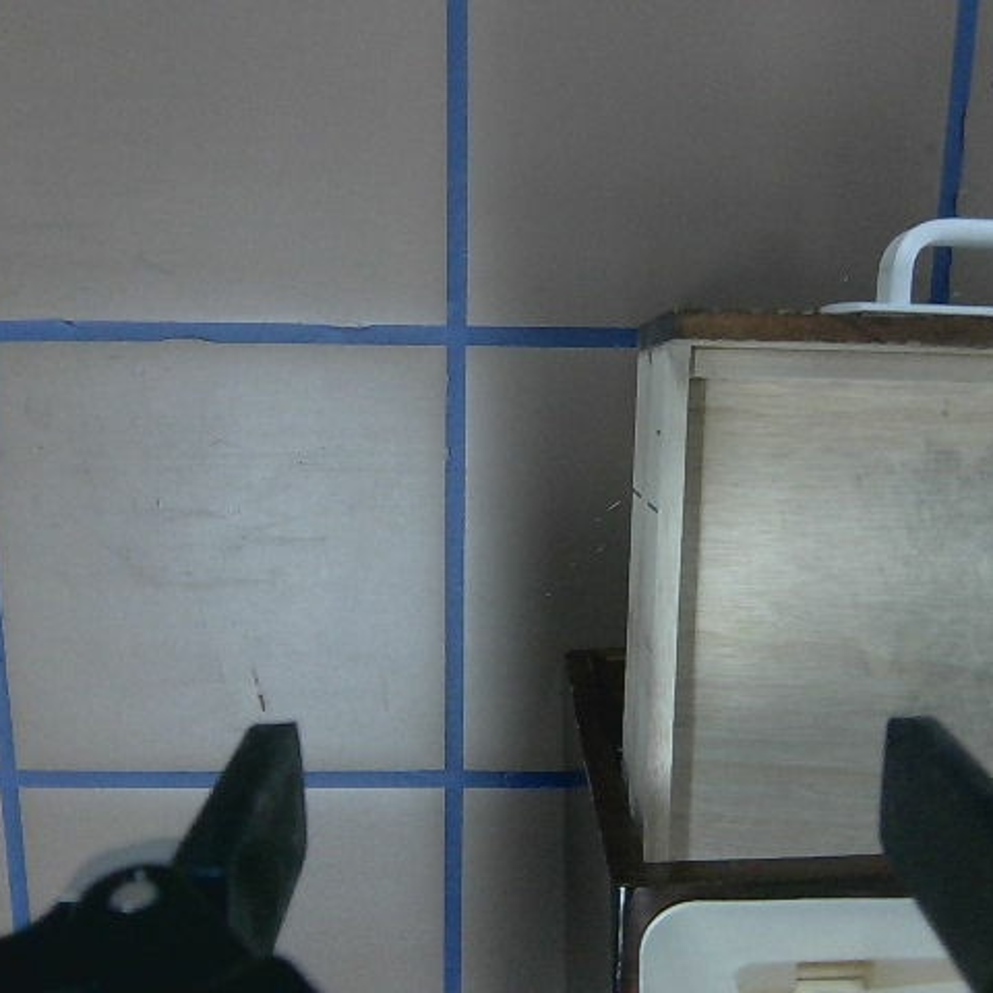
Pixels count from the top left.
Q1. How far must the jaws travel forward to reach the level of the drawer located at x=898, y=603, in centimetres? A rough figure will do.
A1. 22 cm.

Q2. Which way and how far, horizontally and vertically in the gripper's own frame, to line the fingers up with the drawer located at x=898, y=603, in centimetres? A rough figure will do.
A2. Right: 13 cm, down: 5 cm.

